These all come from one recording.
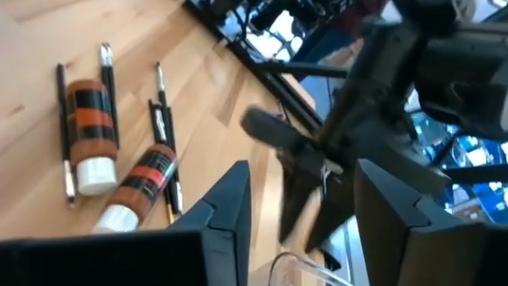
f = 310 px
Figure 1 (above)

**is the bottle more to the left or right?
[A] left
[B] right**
[A] left

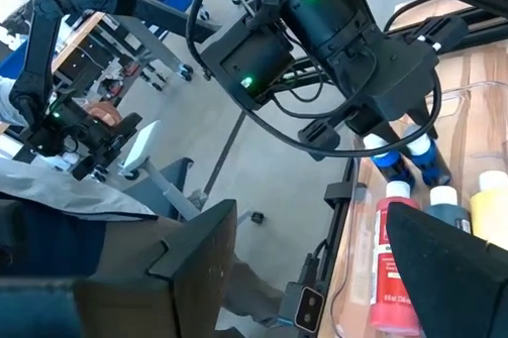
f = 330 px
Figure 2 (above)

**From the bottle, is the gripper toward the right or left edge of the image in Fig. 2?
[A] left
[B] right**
[A] left

